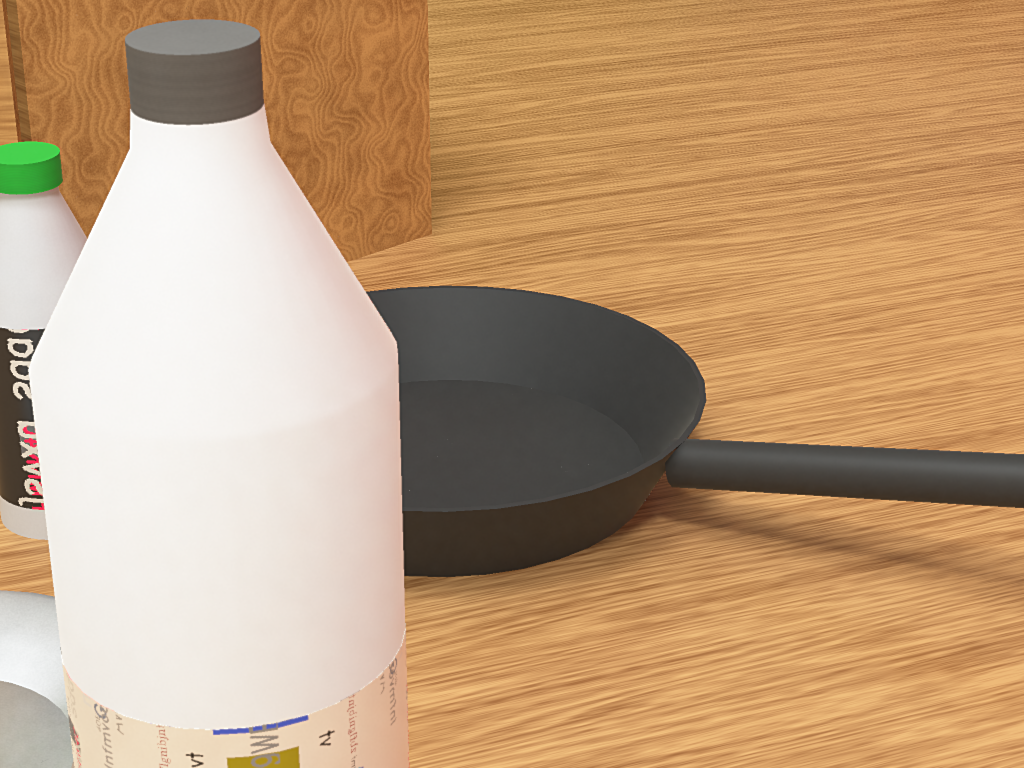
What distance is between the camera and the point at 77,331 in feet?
1.448

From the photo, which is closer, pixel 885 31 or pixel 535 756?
pixel 535 756

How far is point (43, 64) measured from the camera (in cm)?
96.8

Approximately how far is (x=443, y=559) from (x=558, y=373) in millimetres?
191

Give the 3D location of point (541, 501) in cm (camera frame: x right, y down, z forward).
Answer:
(1.2, 4.8, 79.2)

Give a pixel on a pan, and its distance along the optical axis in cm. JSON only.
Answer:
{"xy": [587, 422], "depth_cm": 95.0}

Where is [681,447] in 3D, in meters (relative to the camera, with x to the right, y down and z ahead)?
(0.073, 0.027, 0.839)

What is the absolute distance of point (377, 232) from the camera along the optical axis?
45.77 inches

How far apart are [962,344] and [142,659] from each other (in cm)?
67.9

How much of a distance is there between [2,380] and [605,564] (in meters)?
0.268

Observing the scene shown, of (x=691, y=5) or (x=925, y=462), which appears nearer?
(x=925, y=462)

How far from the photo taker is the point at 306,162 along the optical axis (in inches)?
43.58

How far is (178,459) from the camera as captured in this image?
431 millimetres

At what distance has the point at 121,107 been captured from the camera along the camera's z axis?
100.8 cm

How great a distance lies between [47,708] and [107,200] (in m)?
0.338

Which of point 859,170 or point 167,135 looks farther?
point 859,170

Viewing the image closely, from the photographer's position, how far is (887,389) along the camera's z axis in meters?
0.994

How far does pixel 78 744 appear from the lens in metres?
0.489
